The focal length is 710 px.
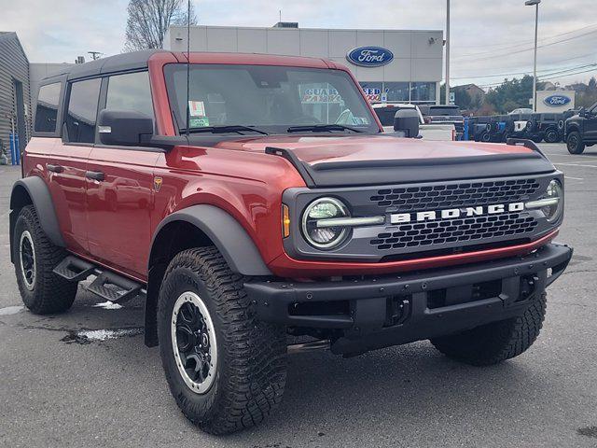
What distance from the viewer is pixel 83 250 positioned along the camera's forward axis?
16.5 feet

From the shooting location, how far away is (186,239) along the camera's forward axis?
378cm

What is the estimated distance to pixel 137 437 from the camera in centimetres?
341

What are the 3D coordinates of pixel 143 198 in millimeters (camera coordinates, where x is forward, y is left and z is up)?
(4051, 891, 147)

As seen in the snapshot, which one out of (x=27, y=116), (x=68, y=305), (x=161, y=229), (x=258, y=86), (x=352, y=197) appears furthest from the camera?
(x=27, y=116)

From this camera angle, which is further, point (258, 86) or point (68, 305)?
point (68, 305)

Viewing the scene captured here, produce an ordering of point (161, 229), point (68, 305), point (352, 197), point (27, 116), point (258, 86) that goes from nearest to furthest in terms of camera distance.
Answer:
point (352, 197) → point (161, 229) → point (258, 86) → point (68, 305) → point (27, 116)

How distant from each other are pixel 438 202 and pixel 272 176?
2.52 ft

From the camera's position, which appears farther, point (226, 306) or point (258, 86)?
point (258, 86)

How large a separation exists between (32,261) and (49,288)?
392 millimetres

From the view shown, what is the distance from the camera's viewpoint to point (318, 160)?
3.13 meters

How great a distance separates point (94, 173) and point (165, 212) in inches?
41.0

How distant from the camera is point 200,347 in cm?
346

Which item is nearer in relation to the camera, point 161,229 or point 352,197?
point 352,197

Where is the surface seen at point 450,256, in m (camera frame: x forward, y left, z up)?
(3.24, -0.70, -0.15)

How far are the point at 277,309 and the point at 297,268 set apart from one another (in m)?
0.19

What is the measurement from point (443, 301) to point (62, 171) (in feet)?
10.2

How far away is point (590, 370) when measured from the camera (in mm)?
4254

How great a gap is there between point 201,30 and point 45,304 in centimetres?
3184

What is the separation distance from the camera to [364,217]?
9.93ft

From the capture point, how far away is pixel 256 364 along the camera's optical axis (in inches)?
124

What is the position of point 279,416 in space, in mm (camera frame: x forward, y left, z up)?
(3635, 98, -991)

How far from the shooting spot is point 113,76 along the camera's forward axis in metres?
4.87
